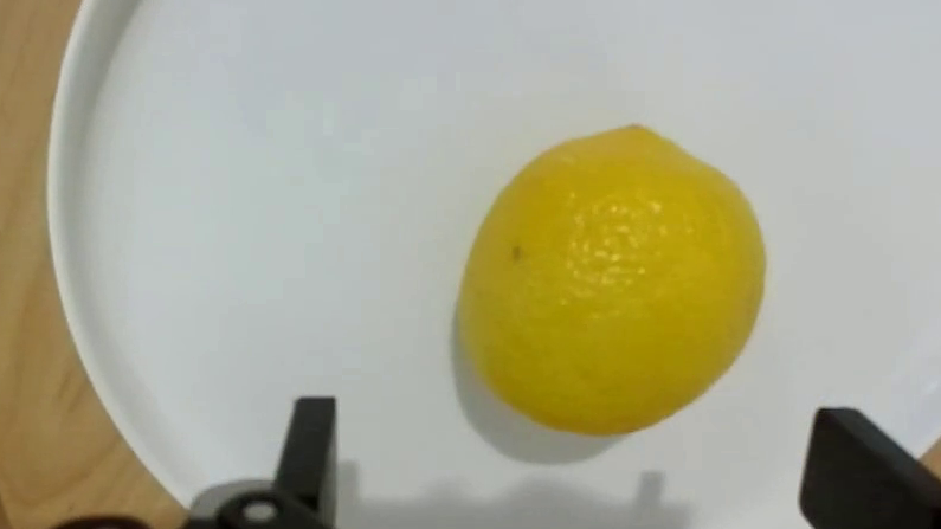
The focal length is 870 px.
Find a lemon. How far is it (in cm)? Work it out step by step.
Pixel: (613, 281)
Edge pixels: (529, 419), (691, 156)
Size in pixels = √((691 - 529)² + (419 - 156)²) = 309 px
True size ≈ 7.0 cm
Depth = focal length × true size / size in pixels = 870 × 7.0 / 309 = 19.7 cm
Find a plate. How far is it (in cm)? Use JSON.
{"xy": [298, 185], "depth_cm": 21.7}
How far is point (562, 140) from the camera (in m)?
0.217
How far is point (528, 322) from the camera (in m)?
0.189
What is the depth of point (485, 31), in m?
0.203
